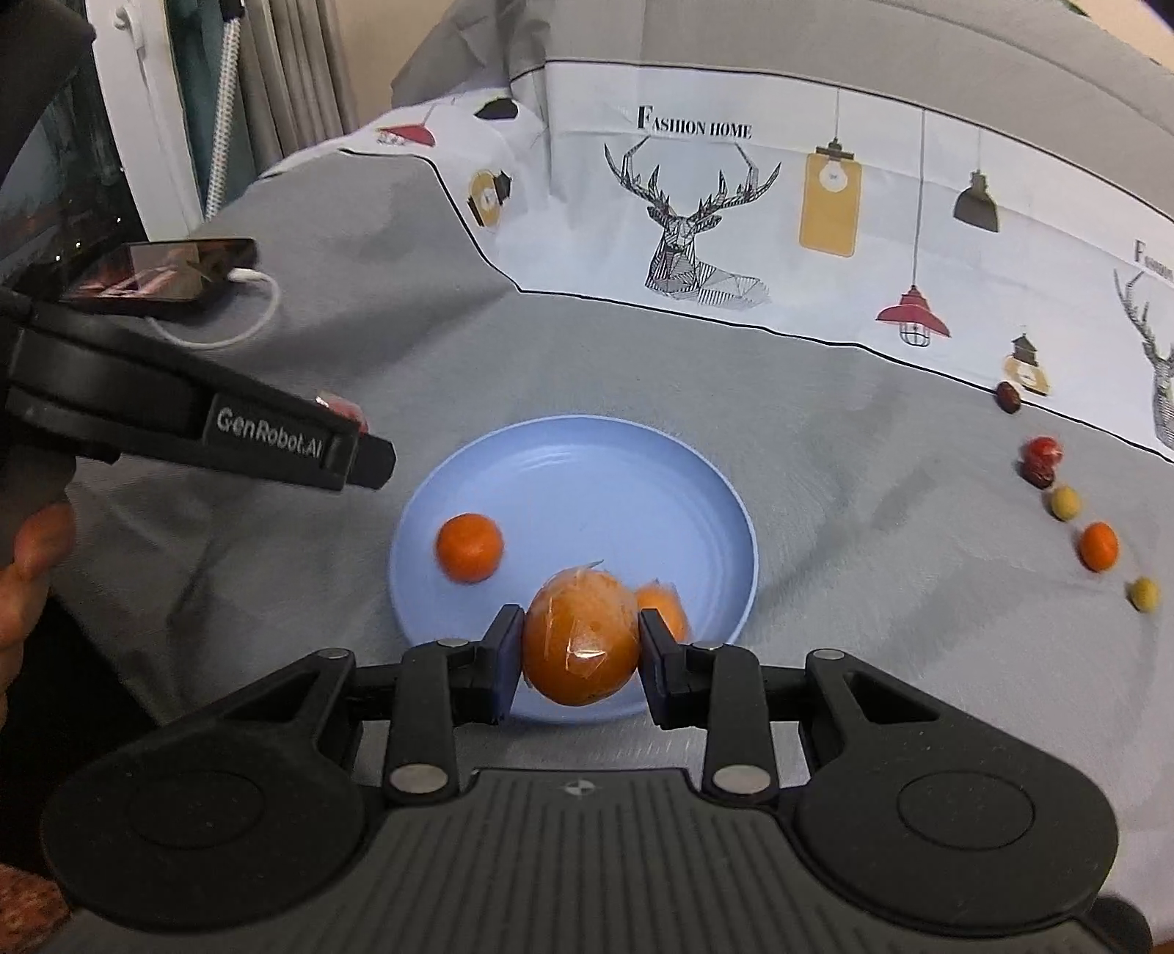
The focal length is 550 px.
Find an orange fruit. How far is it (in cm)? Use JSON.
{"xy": [470, 547], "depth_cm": 29.4}
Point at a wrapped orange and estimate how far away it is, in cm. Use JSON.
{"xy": [580, 635], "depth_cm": 12.7}
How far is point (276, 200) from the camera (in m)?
0.345
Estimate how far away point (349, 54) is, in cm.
73.3
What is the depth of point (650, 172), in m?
0.536
